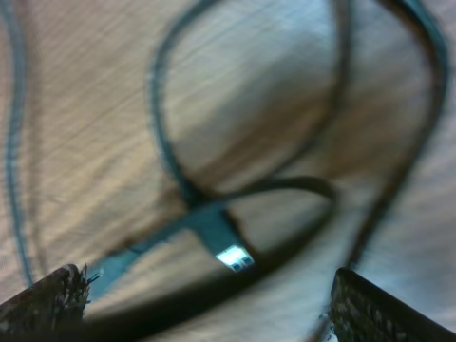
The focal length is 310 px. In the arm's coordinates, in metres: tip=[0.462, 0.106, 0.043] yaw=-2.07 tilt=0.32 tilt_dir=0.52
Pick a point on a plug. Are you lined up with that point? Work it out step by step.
Plug: pixel (229, 252)
Going straight down, the gripper lands at: (241, 219)
Gap right in the image ≈ -0.005 m
Gap up in the image ≈ -0.015 m
Image right, in the arm's axes = (cos(yaw), sin(yaw)) = (cos(-2.07), sin(-2.07)) = (-0.479, -0.878)
Image up, in the arm's axes = (-sin(yaw), cos(yaw)) = (0.878, -0.479)
Move = gap right × image right + gap up × image up = -0.005 × (-0.479, -0.878) + (-0.015) × (0.878, -0.479) = (-0.011, 0.012) m
Target = tip + move = (0.462, 0.106) + (-0.011, 0.012) = (0.451, 0.118) m
Length of the move = √((-0.011)² + 0.012²) = 0.016 m
Lined up (within 0.02 m)? 0.016 < 0.02, so yes
